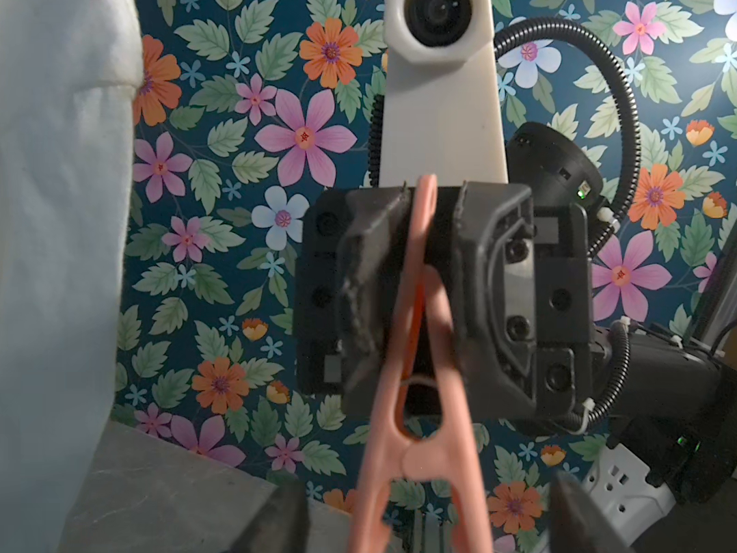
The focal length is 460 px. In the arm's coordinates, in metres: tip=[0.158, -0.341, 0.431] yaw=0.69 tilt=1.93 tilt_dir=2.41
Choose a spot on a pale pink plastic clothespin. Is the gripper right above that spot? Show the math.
Pale pink plastic clothespin: pixel (451, 441)
Spot straight below the gripper: (436, 498)
Error right in the image: about -0.001 m
Error up in the image: about 0.003 m
Image right, in the arm's axes = (cos(yaw), sin(yaw)) = (cos(0.69), sin(0.69)) = (0.771, 0.637)
Image up, in the arm's axes = (-sin(yaw), cos(yaw)) = (-0.637, 0.771)
Move = error right * image right + error up * image up = -0.001 * (0.771, 0.637) + 0.003 * (-0.637, 0.771) = (-0.003, 0.002) m
Goal = tip + move = (0.158, -0.341) + (-0.003, 0.002) = (0.155, -0.339) m
Distance to move = sqrt((-0.003)^2 + 0.002^2) = 0.004 m
Lined up (within 0.02 m)? 0.004 < 0.02, so yes
